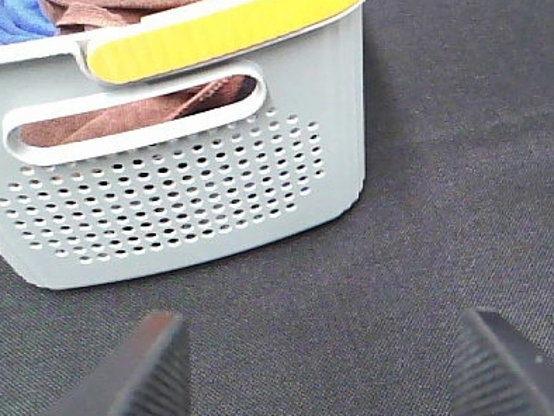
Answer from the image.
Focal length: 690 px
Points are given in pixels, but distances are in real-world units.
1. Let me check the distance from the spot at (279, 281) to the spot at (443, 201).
around 4.7in
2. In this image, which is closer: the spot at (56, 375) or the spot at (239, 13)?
the spot at (239, 13)
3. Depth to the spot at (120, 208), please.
around 15.0in
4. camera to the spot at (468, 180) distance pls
around 17.9in
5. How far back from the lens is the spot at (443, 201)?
around 17.6in
